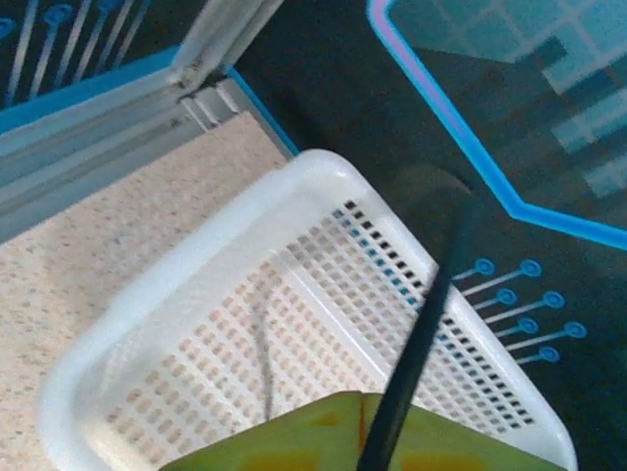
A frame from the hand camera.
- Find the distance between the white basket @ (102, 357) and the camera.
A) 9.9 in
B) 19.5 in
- A
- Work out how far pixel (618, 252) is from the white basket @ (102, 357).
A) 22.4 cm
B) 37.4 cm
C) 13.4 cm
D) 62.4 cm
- B
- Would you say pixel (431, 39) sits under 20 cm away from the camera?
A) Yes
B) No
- B
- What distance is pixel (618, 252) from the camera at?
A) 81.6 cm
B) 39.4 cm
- B
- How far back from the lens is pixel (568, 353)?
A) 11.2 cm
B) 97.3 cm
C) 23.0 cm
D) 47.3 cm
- D
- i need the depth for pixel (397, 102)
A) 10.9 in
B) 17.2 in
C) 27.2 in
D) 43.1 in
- B
